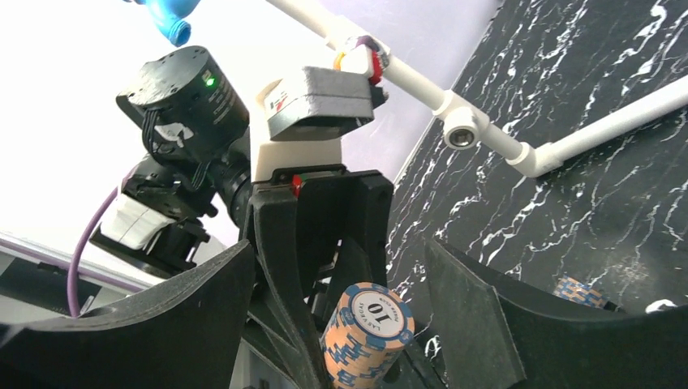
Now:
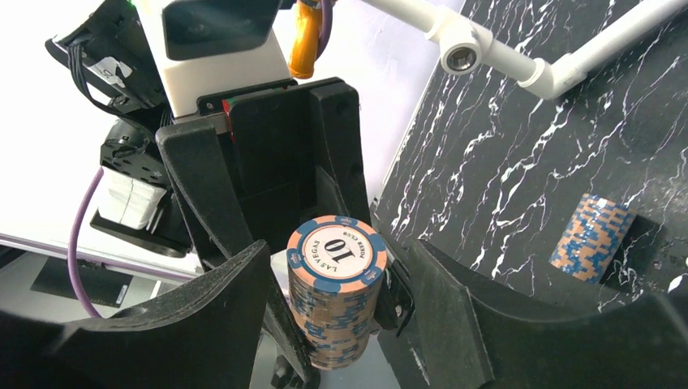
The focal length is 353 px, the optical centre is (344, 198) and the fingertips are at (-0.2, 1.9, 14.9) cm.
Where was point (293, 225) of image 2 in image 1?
[317, 282]
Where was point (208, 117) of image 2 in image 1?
[281, 186]
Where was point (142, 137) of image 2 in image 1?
[172, 179]
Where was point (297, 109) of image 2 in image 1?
[345, 190]
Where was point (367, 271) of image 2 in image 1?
[402, 333]
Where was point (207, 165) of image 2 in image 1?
[283, 229]
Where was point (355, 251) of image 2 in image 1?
[390, 315]
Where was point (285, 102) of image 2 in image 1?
[340, 184]
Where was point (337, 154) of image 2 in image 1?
[371, 231]
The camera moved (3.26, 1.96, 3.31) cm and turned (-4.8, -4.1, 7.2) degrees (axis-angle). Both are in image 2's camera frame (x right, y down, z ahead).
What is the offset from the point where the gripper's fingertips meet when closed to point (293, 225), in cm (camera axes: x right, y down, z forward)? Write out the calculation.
In image 1: (317, 282)
Lens distortion: small
Without the rotation = (317, 282) rotated by (4.8, 4.1, -7.2) degrees = (351, 252)
Disparity in x = 351 - 293 = 58 px
Pixels from centre = 351 - 344 = 7 px
Depth = (focal length * move right - pixels from centre * move ahead) / disparity = (353 * 3.26 - 7 * 3.31) / 58 = (1150.78 - 23.17) / 58 = 1127.61 / 58 = 19.4 cm
Right of the camera = (x - centre x) * depth / focal length = (293 - 344) * 19.4 / 353 = -2.8 cm
Down from the camera = (y - centre y) * depth / focal length = (225 - 198) * 19.4 / 353 = 1.5 cm
Offset = (right, down, depth) - fingertips = (-2.8, 1.5, 19.4) - (-0.2, 1.9, 14.9) = (-2.6, -0.4, 4.5) cm
Between the fingers? no
